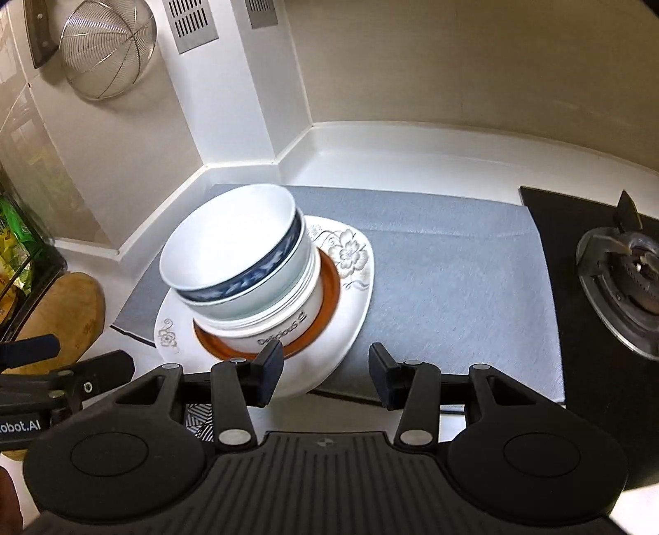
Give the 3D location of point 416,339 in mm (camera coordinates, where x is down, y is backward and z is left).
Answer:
(54, -248, -77)

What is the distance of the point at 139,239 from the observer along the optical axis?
356 mm

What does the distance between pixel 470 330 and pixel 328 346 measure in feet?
0.399

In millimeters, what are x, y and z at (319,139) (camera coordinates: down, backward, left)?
(-242, -509, 9)

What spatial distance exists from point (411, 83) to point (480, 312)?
41.2 cm

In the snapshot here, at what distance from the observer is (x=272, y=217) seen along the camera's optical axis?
0.772 ft

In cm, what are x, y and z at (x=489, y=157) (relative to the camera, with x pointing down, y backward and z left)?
(-20.8, -46.0, -29.0)

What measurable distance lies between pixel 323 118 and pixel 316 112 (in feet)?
0.054

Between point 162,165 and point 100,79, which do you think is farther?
point 162,165

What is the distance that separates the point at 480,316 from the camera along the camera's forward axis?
24.7cm

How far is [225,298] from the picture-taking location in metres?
0.191

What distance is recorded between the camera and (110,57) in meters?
0.225

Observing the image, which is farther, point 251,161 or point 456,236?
point 251,161

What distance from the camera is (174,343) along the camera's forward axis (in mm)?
265

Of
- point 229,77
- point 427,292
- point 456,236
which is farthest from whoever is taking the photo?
point 229,77

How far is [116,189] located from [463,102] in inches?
21.45

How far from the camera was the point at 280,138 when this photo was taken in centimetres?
44.7

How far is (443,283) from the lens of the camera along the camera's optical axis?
28.4cm

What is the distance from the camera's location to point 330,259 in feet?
0.946

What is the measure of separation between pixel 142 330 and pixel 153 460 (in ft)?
1.026

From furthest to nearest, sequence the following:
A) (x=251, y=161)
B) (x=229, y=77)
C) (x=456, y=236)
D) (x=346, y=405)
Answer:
(x=251, y=161)
(x=229, y=77)
(x=456, y=236)
(x=346, y=405)

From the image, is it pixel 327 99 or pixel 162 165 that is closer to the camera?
pixel 162 165

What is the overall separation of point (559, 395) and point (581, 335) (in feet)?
0.240
